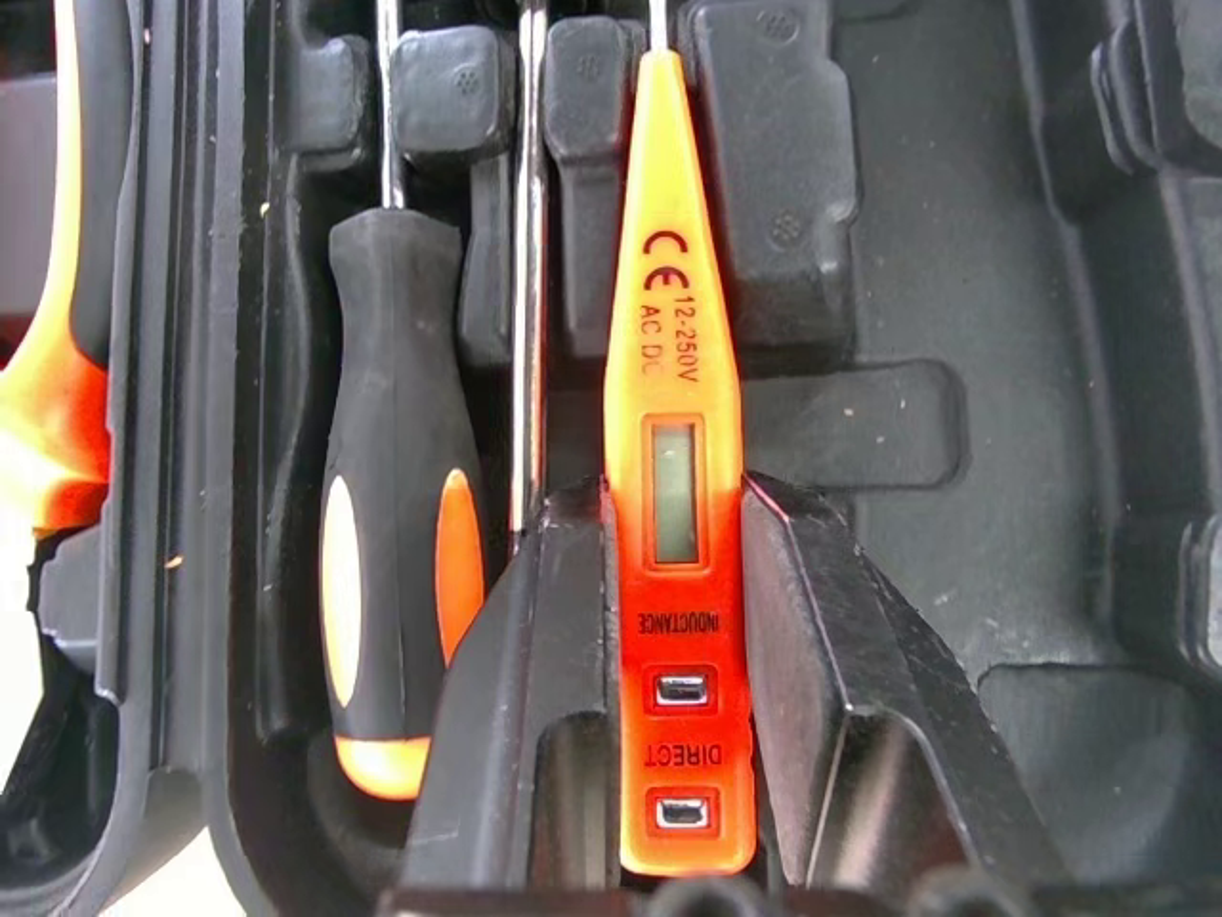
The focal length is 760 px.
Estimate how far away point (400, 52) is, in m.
0.11
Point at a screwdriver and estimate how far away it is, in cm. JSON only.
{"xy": [390, 518], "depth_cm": 10.1}
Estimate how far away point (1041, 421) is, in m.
0.11
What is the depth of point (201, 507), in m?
0.10
